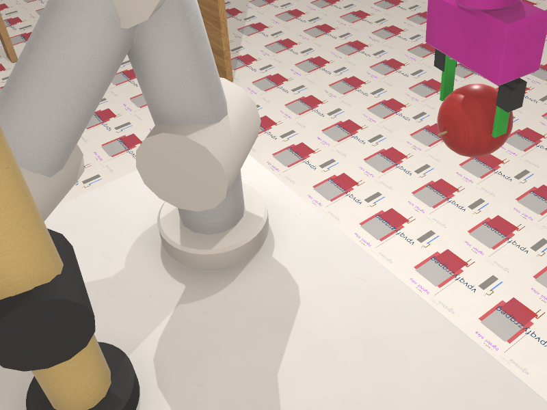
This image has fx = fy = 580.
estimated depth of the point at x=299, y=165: 7 ft
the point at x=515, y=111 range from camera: 7 ft
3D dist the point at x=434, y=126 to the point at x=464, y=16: 6 ft
